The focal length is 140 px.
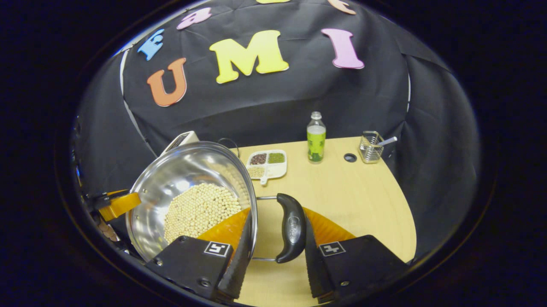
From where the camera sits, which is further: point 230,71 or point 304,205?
point 230,71

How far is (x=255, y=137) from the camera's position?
73.9cm

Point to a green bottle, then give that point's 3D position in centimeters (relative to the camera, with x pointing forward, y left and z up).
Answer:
(316, 137), at (41.7, -13.3, 7.2)

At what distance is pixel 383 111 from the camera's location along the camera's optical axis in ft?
1.905

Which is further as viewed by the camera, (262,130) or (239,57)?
(262,130)

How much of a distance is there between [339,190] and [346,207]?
0.227 feet

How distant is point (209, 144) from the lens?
19.9 cm

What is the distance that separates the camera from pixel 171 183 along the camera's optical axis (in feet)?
0.715

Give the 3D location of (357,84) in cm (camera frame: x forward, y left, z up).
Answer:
(50.7, -42.0, 42.4)

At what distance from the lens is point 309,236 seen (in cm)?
8.4

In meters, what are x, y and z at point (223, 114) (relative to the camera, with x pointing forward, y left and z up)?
(0.649, 0.267, 0.255)

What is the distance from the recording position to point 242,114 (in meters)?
0.650

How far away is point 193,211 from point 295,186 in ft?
1.047

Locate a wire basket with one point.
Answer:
(370, 147)

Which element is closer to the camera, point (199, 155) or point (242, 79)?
point (199, 155)

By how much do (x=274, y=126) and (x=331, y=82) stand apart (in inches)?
15.52

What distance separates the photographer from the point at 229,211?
0.181 metres

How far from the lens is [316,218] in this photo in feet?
0.364

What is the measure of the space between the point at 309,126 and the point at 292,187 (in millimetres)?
229
